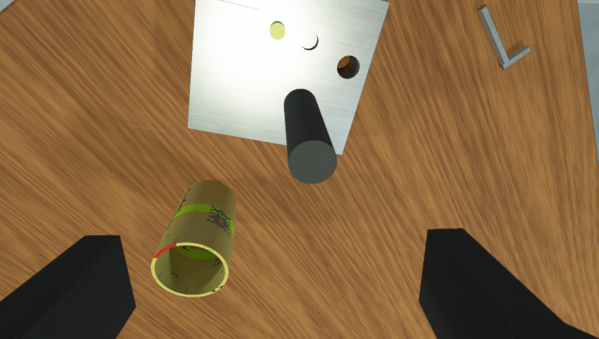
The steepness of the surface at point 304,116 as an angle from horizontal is 90 degrees.
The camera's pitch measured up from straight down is 29 degrees.
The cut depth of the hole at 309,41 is 0.007m.
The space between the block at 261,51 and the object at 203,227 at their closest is 0.046m.
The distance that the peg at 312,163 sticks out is 0.067m.
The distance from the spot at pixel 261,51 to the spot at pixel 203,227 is 0.099m.
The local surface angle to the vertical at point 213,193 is 3 degrees.
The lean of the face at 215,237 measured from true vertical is 0 degrees.
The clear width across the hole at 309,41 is 0.009m.
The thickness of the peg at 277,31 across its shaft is 0.007m.
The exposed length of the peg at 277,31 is 0.011m.
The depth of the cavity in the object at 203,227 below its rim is 0.062m.
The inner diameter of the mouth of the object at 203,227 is 0.038m.
